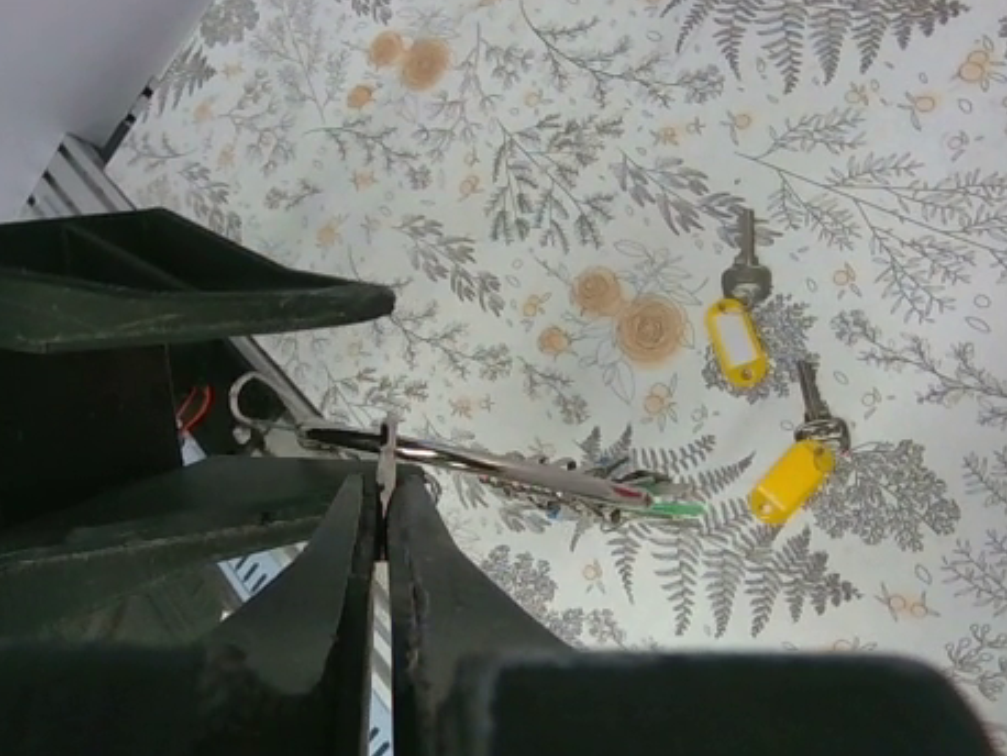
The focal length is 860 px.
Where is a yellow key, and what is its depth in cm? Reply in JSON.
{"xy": [742, 357], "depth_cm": 45.4}
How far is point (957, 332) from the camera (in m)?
0.406
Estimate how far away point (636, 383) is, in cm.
48.6
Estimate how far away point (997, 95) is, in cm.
41.6
